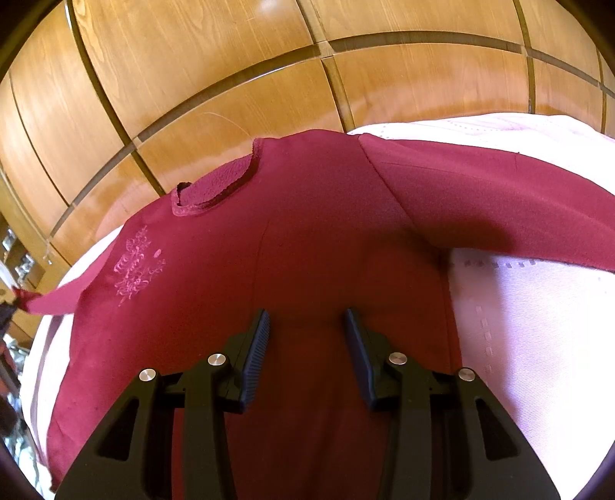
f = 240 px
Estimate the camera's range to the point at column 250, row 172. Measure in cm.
22.8
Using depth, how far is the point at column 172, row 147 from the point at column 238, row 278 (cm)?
35.1
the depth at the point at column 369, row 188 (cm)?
16.1
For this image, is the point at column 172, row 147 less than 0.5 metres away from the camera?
yes
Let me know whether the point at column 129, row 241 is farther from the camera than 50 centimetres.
no
